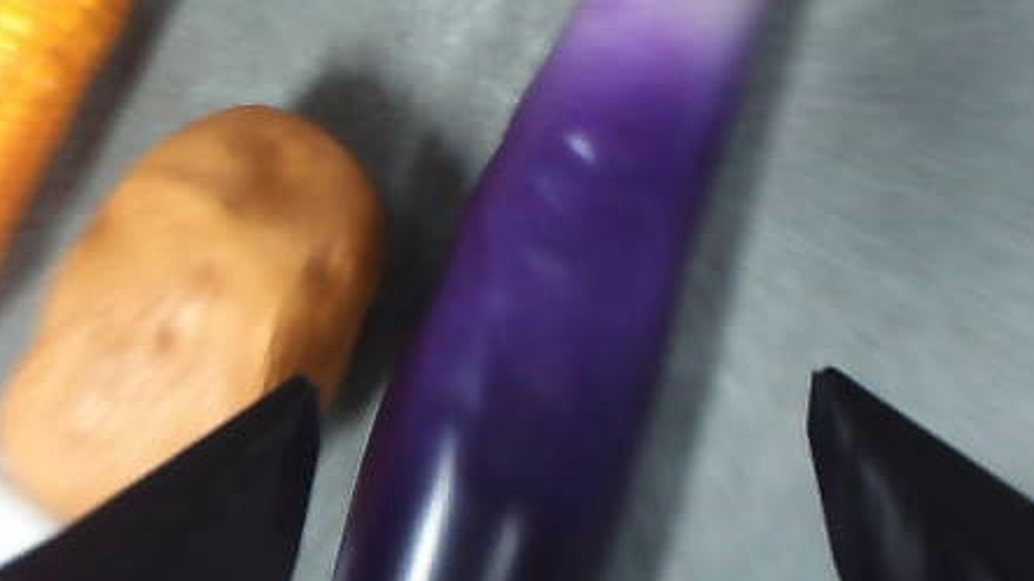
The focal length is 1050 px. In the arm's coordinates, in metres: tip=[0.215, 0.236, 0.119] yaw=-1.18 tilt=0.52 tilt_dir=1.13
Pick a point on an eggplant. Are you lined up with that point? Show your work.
Eggplant: at (568, 302)
Going straight down, the gripper lands at: (730, 306)
Gap right in the image ≈ -0.018 m
Gap up in the image ≈ 0.005 m
Image right, in the arm's axes = (cos(yaw), sin(yaw)) = (cos(-1.18), sin(-1.18)) = (0.381, -0.925)
Image up, in the arm's axes = (-sin(yaw), cos(yaw)) = (0.925, 0.381)
Move = gap right × image right + gap up × image up = -0.018 × (0.381, -0.925) + 0.005 × (0.925, 0.381) = (-0.002, 0.019) m
New position = tip + move = (0.215, 0.236) + (-0.002, 0.019) = (0.213, 0.255) m
Length of the move = √((-0.002)² + 0.019²) = 0.019 m
Lined up (within 0.02 m)? 0.019 < 0.02, so yes
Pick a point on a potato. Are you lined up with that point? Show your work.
Potato: at (206, 302)
Going straight down, the gripper lands at: (730, 306)
Gap right in the image ≈ -0.086 m
Gap up in the image ≈ 0.002 m
Image right, in the arm's axes = (cos(yaw), sin(yaw)) = (cos(-1.18), sin(-1.18)) = (0.381, -0.925)
Image up, in the arm's axes = (-sin(yaw), cos(yaw)) = (0.925, 0.381)
Move = gap right × image right + gap up × image up = -0.086 × (0.381, -0.925) + 0.002 × (0.925, 0.381) = (-0.031, 0.080) m
New position = tip + move = (0.215, 0.236) + (-0.031, 0.080) = (0.184, 0.316) m
Length of the move = √((-0.031)² + 0.080²) = 0.086 m
Lined up (within 0.02 m)? 0.086 ≥ 0.02, so no
